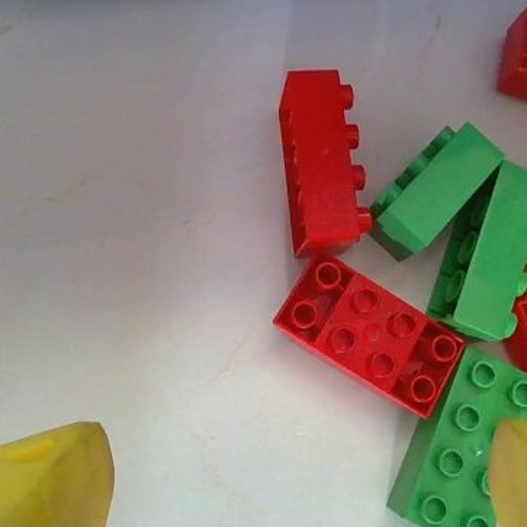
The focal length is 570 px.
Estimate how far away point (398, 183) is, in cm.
21.6
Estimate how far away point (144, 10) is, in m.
0.239
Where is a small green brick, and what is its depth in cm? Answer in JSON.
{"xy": [482, 276], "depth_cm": 19.8}
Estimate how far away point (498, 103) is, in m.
0.251
